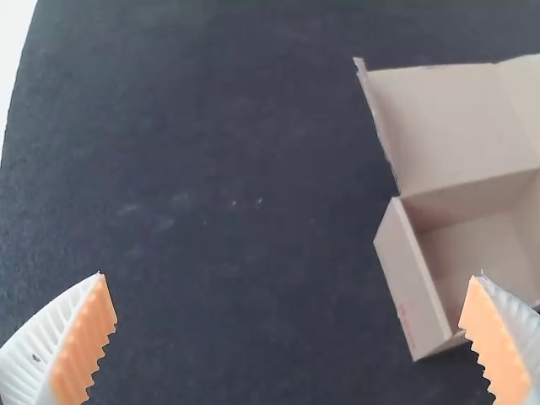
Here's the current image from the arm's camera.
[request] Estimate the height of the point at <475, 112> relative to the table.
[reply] 105 mm
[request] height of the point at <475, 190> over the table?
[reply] 73 mm
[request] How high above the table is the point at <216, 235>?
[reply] 0 mm
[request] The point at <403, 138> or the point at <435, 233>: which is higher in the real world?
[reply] The point at <403, 138>
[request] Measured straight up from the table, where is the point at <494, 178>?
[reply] 92 mm
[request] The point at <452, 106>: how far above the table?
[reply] 107 mm
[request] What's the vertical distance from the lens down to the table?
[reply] 405 mm
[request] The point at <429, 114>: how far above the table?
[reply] 107 mm
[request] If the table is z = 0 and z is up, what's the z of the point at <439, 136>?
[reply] 103 mm
